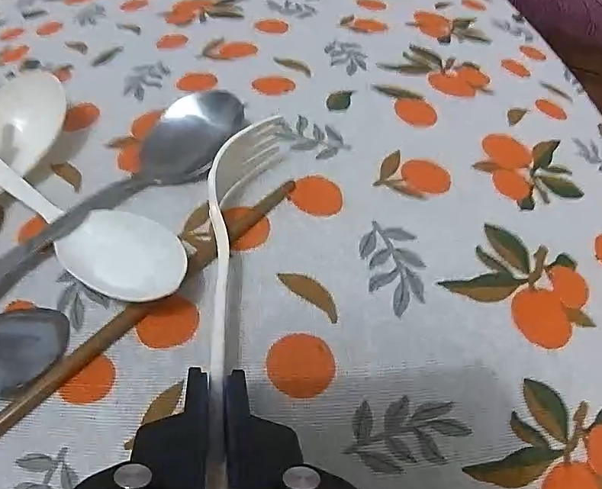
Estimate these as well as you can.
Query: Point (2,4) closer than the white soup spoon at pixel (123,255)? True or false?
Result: False.
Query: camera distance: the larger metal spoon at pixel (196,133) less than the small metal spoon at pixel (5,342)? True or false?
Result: False.
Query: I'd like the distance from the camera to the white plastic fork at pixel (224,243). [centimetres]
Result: 16.0 centimetres.
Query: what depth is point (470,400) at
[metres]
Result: 0.137 metres.
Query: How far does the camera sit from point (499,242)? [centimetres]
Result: 17.7 centimetres.
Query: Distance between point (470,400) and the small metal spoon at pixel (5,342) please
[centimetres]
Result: 15.5 centimetres.
